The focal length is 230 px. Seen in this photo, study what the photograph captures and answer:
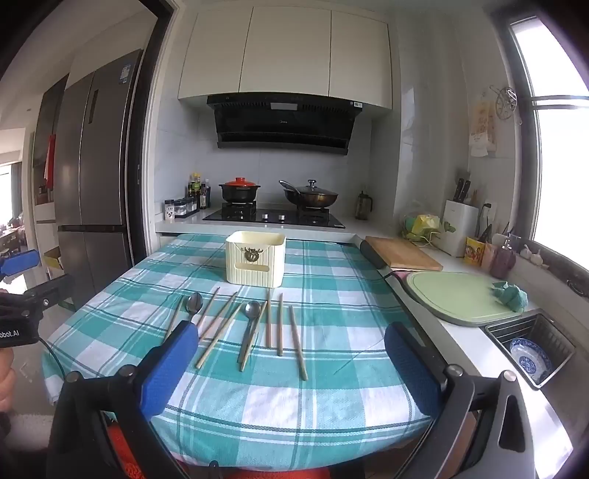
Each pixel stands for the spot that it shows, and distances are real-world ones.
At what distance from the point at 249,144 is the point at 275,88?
46.6cm

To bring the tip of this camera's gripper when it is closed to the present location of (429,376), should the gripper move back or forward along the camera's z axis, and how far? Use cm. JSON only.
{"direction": "back", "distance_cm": 6.4}

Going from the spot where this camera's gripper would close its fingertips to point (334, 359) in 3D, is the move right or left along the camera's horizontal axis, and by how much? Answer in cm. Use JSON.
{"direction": "right", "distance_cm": 7.9}

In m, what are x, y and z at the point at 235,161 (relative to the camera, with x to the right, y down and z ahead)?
(-0.389, -0.656, 1.479)

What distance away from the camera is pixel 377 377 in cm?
33.3

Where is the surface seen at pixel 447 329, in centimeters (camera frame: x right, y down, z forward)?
(31.5, 15.0, 35.7)

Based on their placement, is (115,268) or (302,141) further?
(302,141)

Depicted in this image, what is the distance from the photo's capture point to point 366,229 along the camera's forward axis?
1.186 m

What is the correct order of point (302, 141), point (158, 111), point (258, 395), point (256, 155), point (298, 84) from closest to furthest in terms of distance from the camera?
point (258, 395), point (158, 111), point (298, 84), point (302, 141), point (256, 155)

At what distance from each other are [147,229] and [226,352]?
0.912 metres

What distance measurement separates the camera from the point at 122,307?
0.442 m

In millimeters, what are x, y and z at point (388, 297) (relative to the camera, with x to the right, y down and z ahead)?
(286, 126, 606)

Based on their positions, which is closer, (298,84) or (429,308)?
(429,308)

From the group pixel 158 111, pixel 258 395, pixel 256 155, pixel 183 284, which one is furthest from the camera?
pixel 256 155

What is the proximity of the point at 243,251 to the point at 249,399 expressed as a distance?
0.391 m

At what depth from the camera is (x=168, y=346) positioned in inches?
3.23

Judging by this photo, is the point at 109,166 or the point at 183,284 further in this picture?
the point at 109,166

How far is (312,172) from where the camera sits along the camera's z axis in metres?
1.510

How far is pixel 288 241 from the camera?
105.1 cm

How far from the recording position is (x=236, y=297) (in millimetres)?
570

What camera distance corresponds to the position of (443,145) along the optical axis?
0.854m

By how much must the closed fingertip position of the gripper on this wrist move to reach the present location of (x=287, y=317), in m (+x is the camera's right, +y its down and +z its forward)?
(-0.008, 0.107, 0.377)

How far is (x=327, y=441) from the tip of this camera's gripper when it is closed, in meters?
0.244

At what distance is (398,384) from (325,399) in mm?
134

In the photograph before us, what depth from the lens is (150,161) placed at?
885 mm

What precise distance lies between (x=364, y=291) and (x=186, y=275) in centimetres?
54.8

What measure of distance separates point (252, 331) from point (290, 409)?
19.8 centimetres
